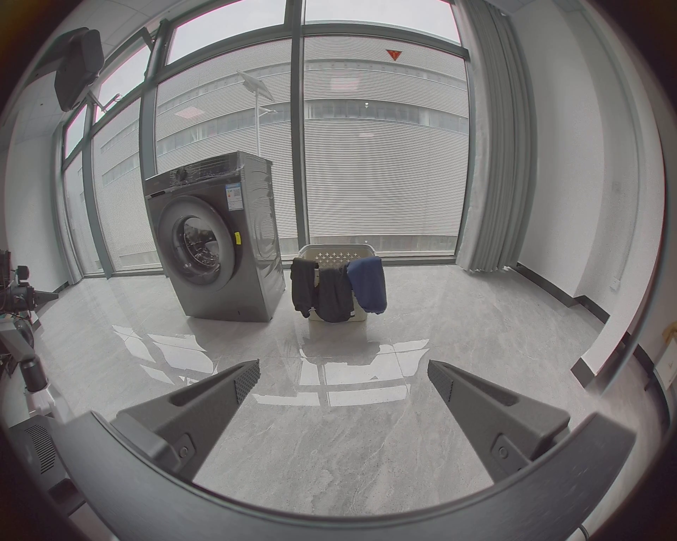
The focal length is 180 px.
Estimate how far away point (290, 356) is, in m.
0.740
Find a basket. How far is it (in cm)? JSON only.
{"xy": [328, 254], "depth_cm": 103.2}
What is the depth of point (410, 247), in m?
1.621
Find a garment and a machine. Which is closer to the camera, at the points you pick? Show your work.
Garment: pixel (365, 273), depth ≈ 76.9 cm
Machine: pixel (212, 207), depth ≈ 62.4 cm
Depths: 62.4 < 76.9
Closer to the camera: machine
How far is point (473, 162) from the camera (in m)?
1.231
